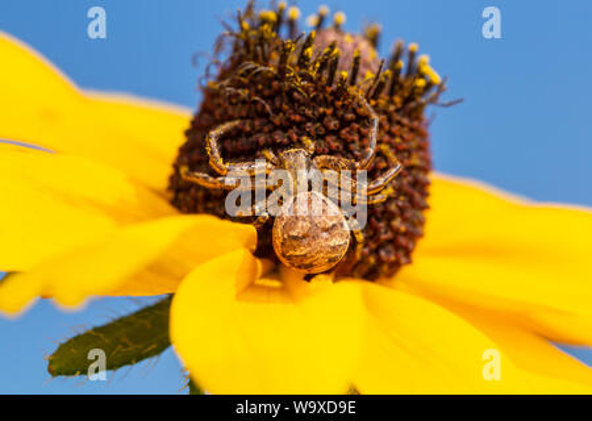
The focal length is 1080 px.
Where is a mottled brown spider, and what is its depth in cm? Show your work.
Pixel: (320, 211)
Opposite edges: (180, 169), (383, 200)
Size in the image = √((383 - 180)² + (200 - 169)²) = 205 px
Real size ≈ 1.0 cm
Distance from the camera = focal length × real size / size in the image = 1080 × 1.0 / 205 = 5.3 cm
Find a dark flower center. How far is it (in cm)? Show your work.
Pixel: (322, 116)
Opposite edges: (212, 63), (428, 184)
Size in the image = √((428 - 212)² + (184 - 63)²) = 248 px
Real size ≈ 1.4 cm
Distance from the camera = focal length × real size / size in the image = 1080 × 1.4 / 248 = 6.1 cm
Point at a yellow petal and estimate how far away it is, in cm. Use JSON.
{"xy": [266, 329], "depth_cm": 5.1}
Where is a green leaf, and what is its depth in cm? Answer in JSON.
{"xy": [116, 342], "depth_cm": 5.6}
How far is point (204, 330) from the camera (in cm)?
4.9
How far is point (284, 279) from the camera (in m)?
0.058
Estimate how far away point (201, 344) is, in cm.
4.8
